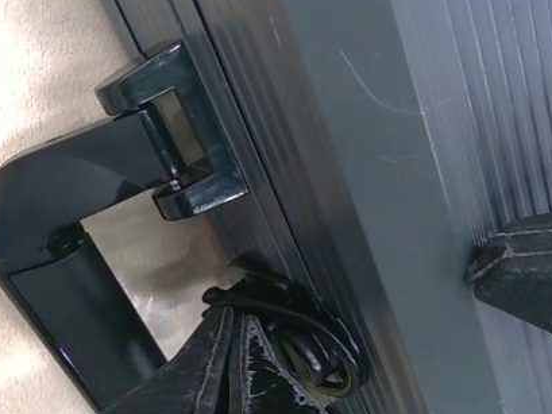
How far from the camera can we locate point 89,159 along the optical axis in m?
0.129

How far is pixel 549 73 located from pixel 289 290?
0.241 feet

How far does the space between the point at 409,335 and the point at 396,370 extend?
0.015 metres

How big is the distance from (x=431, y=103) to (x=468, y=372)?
5.6cm

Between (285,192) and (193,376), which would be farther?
(285,192)

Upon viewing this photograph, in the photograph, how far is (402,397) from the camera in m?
0.128

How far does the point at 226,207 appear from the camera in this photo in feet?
0.506

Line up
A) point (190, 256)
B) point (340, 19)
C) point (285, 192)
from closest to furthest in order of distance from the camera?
point (340, 19) < point (285, 192) < point (190, 256)

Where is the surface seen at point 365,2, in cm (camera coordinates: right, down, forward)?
(1.3, -2.9, 8.5)

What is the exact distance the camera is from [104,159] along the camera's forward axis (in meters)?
0.129

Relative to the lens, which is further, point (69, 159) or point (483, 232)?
point (69, 159)

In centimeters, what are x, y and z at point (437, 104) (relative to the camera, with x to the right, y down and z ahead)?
(2.6, -1.6, 9.3)

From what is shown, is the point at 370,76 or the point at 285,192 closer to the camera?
the point at 370,76

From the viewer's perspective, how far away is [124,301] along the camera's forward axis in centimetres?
15.5

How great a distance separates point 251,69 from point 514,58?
0.045m

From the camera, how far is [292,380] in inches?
3.79

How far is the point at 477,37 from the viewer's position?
0.312ft

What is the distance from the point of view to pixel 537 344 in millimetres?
123

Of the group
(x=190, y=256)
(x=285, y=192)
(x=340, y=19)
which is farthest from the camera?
(x=190, y=256)

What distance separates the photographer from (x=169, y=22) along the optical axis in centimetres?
12.0

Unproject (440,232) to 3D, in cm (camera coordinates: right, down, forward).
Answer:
(2.8, 0.5, 10.1)

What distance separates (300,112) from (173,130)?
0.041 meters

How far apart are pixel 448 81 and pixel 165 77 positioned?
5.8cm
